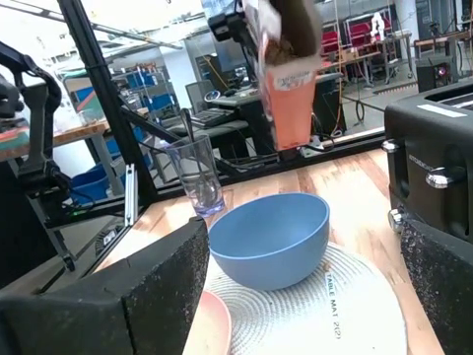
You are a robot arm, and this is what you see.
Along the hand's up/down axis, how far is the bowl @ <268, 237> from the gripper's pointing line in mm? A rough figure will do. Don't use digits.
down by one hundred seventy-three millimetres
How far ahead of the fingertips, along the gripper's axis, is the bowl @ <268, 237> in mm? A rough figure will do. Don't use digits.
two hundred eighty-six millimetres
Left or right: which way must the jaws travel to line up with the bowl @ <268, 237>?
left
